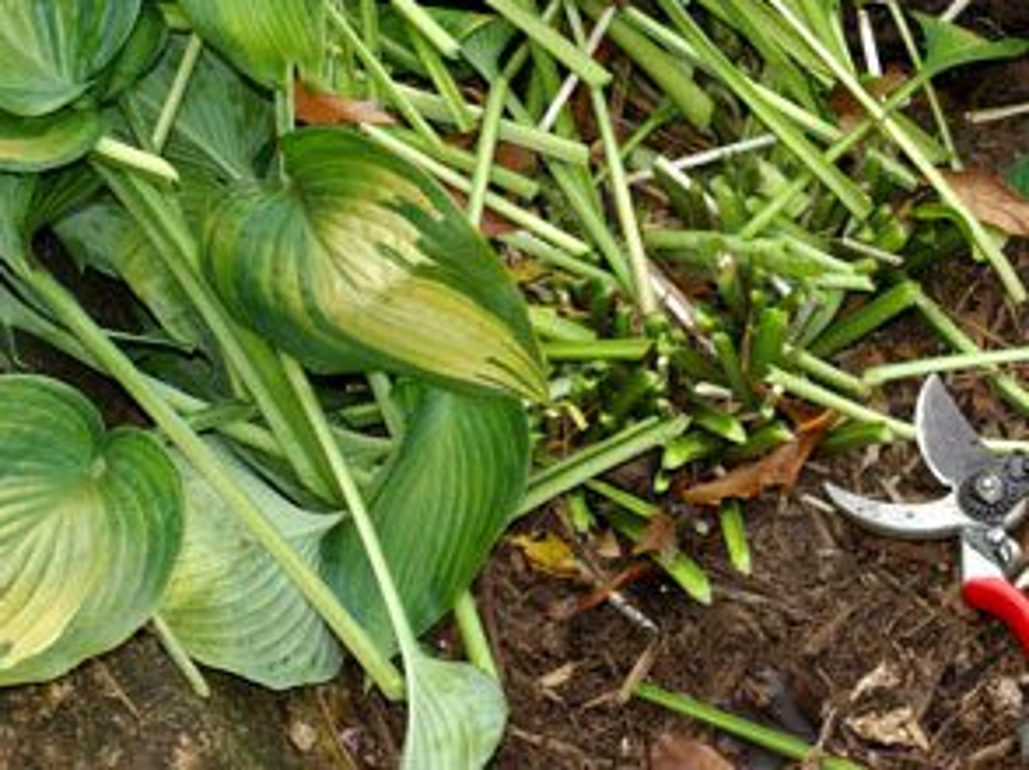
### Please report the distance between the lens and the green stalk located at (215, 474). Use feet.
around 5 ft

### What is the direct line distance between the brown dead leaf located at (764, 467) and the green stalk located at (215, 474) (feet)?
around 1 ft

### Say the depth of the brown dead leaf located at (764, 467). Use feet.
around 5 ft

